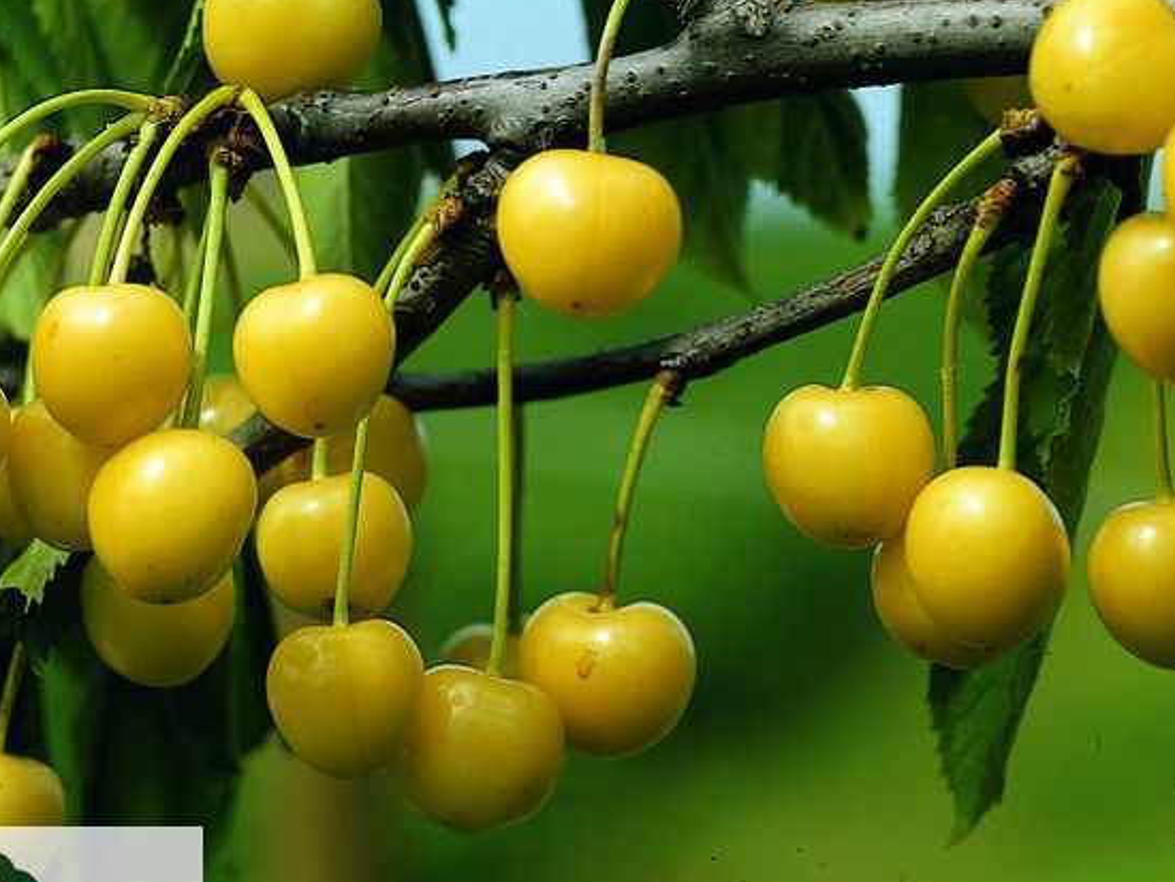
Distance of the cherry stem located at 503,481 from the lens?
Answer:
Around 402 millimetres.
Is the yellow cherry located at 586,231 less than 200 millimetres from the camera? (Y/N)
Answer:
N.
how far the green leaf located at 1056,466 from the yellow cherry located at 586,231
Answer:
Around 85 millimetres.
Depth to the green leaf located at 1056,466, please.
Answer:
Around 400 millimetres.
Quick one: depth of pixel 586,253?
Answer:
Around 349 millimetres.
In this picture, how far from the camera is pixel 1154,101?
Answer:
Around 329 millimetres.
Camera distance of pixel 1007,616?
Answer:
Around 344 millimetres.
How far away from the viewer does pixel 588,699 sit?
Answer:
Around 382 millimetres.
